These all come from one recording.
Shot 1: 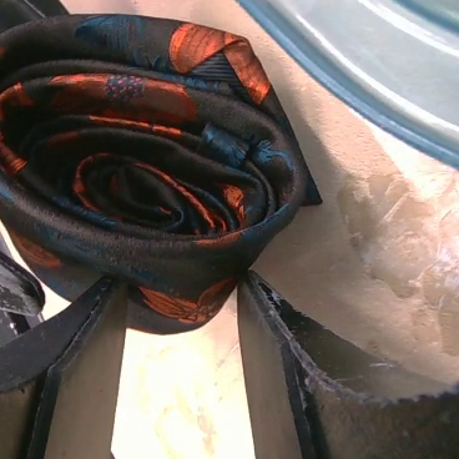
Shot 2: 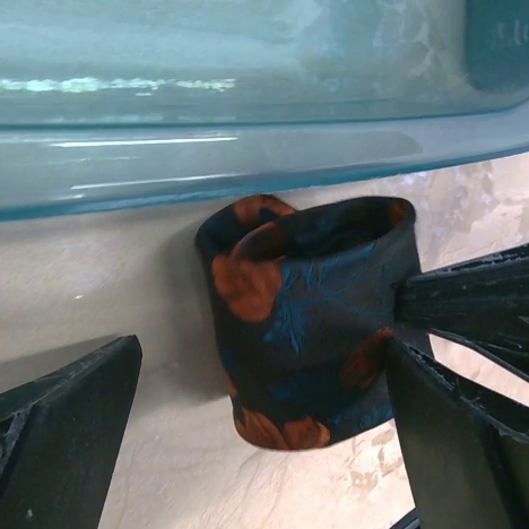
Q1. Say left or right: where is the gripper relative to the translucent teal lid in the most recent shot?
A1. Right

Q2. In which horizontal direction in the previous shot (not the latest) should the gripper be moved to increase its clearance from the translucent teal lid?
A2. Left

